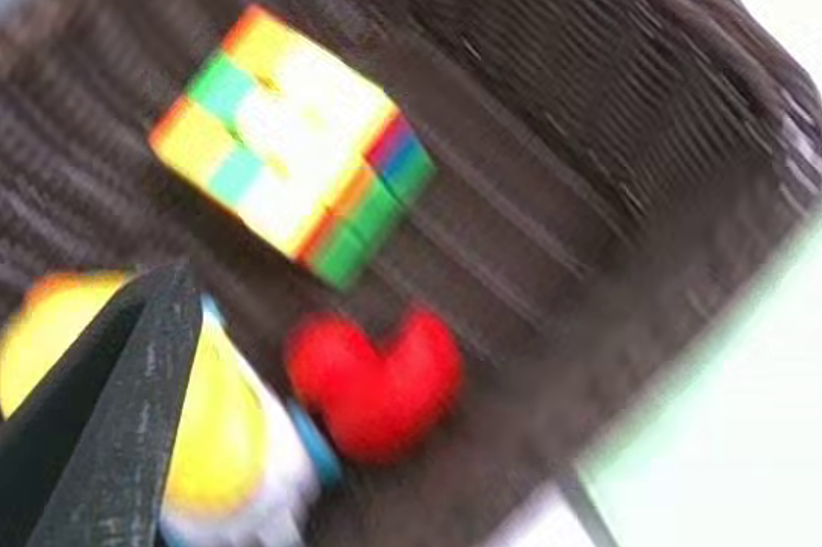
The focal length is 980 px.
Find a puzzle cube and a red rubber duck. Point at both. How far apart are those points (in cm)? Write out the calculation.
Puzzle cube: at (291, 143), depth: about 30.6 cm
Red rubber duck: at (375, 385), depth: about 30.1 cm
Gap in the image plane: about 8.0 cm
Depth gap = 30.6 - 30.1 = 0.5 cm
Straight-line distance = sqrt(gap in the image plane^2 + depth gap^2) = sqrt(8.0^2 + 0.5^2) = 8.0 cm
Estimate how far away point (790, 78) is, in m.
0.249
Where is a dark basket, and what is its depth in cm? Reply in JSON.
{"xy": [572, 52], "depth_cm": 31.2}
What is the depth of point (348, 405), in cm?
29.9
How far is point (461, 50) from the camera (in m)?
0.361
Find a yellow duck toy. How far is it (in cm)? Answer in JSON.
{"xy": [223, 432], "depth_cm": 27.6}
